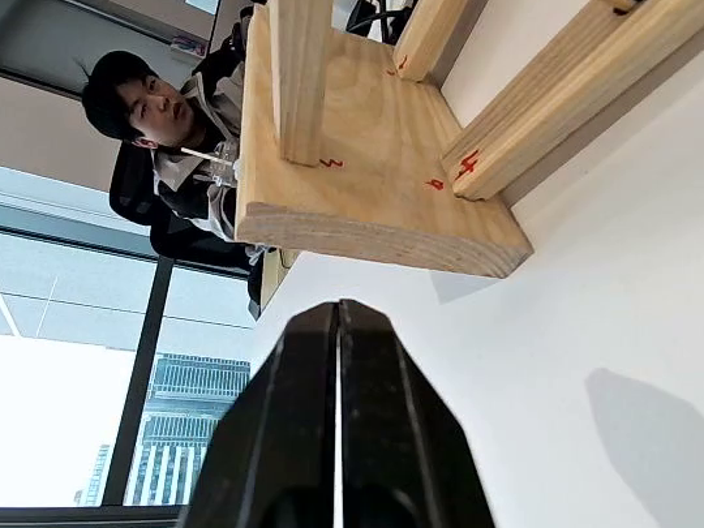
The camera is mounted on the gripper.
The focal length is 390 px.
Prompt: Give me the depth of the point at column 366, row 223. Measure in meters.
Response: 0.172

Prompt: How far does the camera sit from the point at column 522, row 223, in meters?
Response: 0.213

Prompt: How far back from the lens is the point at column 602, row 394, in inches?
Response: 6.2

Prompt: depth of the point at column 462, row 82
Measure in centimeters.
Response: 29.0

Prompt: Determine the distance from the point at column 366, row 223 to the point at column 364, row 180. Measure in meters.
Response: 0.027

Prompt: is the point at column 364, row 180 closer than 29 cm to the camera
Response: Yes.

